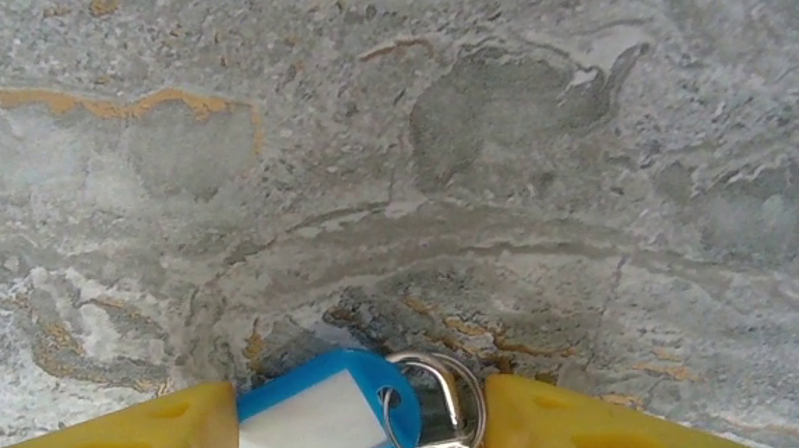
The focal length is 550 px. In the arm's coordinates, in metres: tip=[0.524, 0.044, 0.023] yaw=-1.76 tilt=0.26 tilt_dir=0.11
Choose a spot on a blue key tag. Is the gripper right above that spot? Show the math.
Blue key tag: pixel (312, 436)
Going straight down, the gripper lands at: (360, 405)
Error right in the image: about -0.008 m
Error up in the image: about -0.005 m
Image right, in the arm's axes = (cos(yaw), sin(yaw)) = (cos(-1.76), sin(-1.76)) = (-0.188, -0.982)
Image up, in the arm's axes = (-sin(yaw), cos(yaw)) = (0.982, -0.188)
Move = error right * image right + error up * image up = -0.008 * (-0.188, -0.982) + (-0.005) * (0.982, -0.188) = (-0.003, 0.009) m
New position = tip + move = (0.524, 0.044) + (-0.003, 0.009) = (0.521, 0.053) m
Distance to move = sqrt((-0.003)^2 + 0.009^2) = 0.009 m
Lined up (within 0.02 m)? 0.009 < 0.02, so yes
